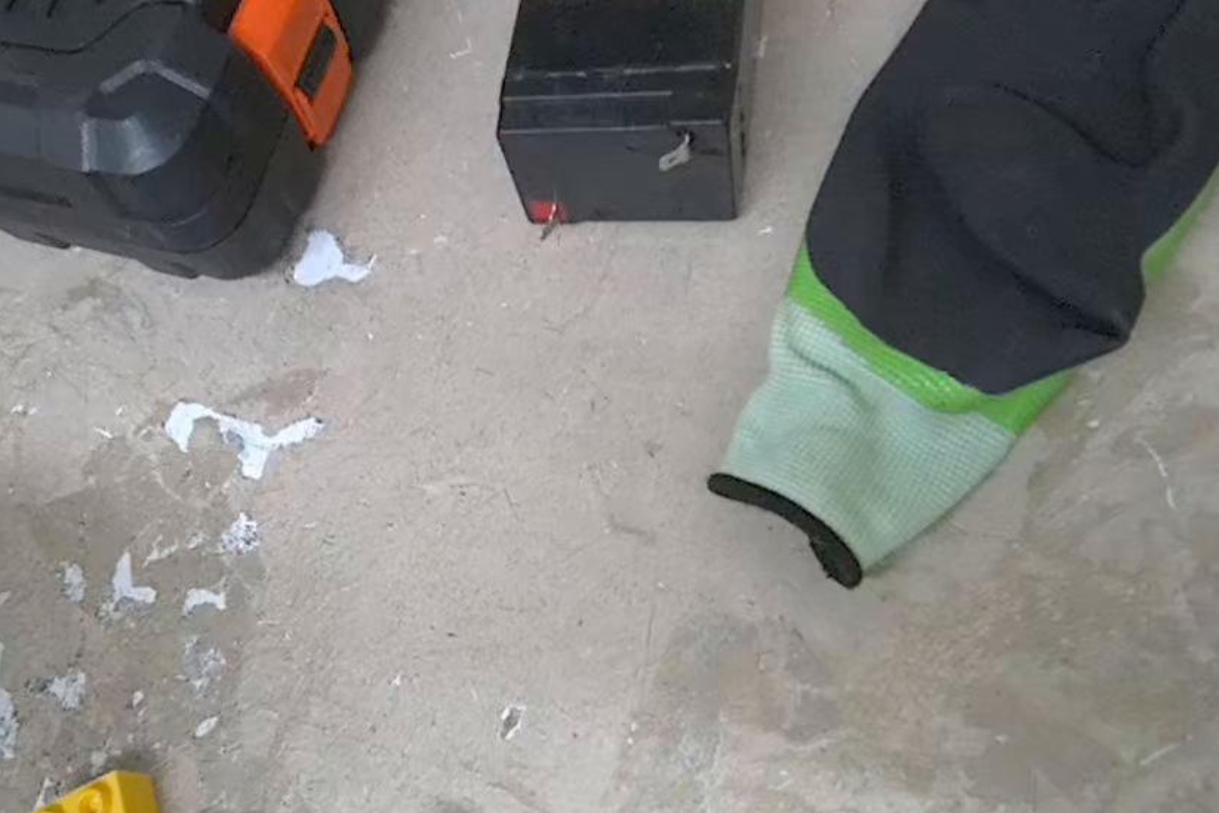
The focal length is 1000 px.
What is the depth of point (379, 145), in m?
0.367
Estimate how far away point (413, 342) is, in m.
0.339
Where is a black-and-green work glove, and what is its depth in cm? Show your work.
Location: (1062, 98)
Edges: (870, 84), (1166, 259)
Size in pixels = √((1166 - 870)² + (259 - 84)²) = 344 px
Real size ≈ 9.4 cm
Distance from the camera = focal length × real size / size in pixels = 1000 × 9.4 / 344 = 27.3 cm
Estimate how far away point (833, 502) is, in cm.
26.3
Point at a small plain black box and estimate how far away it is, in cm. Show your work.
Location: (639, 18)
Edges: (517, 23), (757, 34)
Size in pixels = √((757 - 517)² + (34 - 23)²) = 240 px
Real size ≈ 7.1 cm
Distance from the camera = focal length × real size / size in pixels = 1000 × 7.1 / 240 = 29.6 cm
